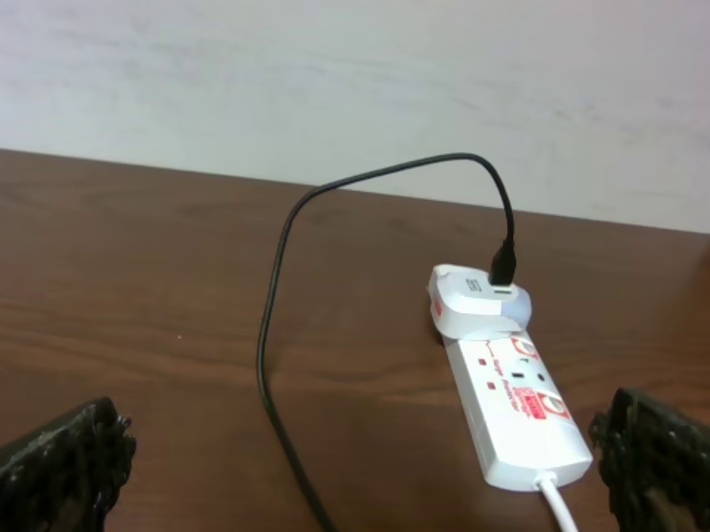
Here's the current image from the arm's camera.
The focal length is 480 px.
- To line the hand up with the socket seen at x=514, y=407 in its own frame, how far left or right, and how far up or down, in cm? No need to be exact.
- Go 10 centimeters right and 13 centimeters down.
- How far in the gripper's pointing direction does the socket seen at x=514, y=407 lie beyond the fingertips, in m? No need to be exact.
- That'd be 0.16 meters.
